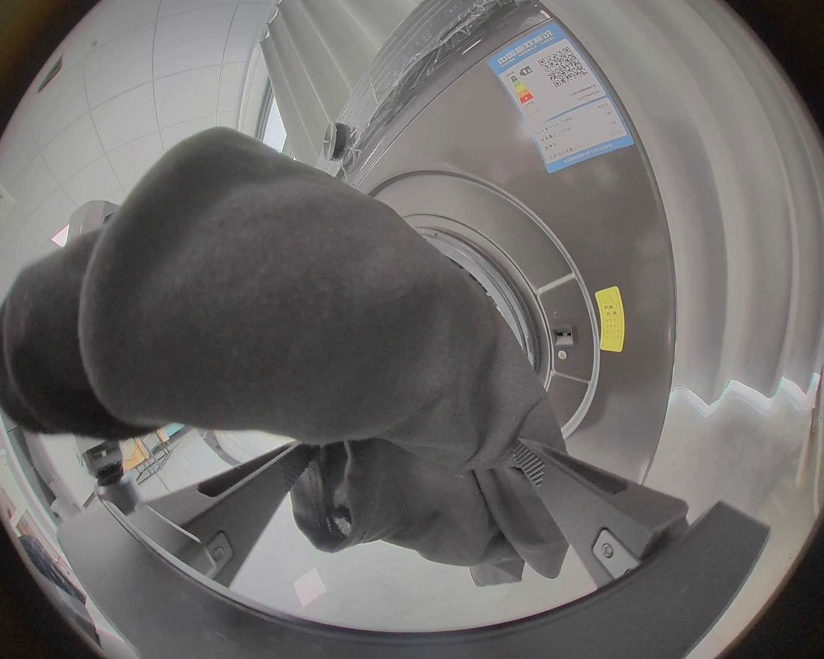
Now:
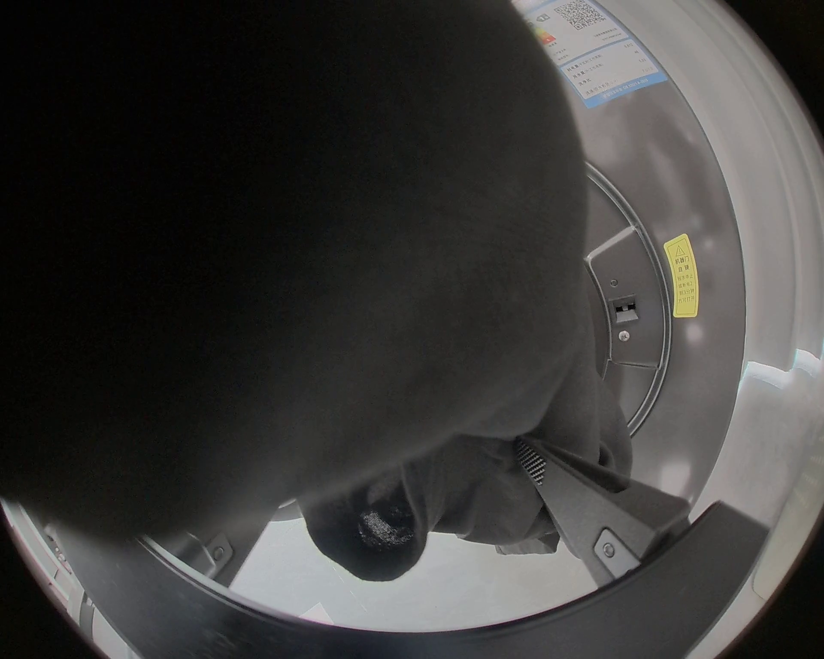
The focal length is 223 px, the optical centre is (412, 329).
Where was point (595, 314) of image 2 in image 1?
[540, 335]
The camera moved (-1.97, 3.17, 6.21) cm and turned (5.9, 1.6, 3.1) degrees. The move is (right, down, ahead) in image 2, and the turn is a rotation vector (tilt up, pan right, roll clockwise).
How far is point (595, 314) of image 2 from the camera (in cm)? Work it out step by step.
In image 1: (540, 335)
Lens distortion: too large to triangulate
Depth by eye ~ 14.3 cm
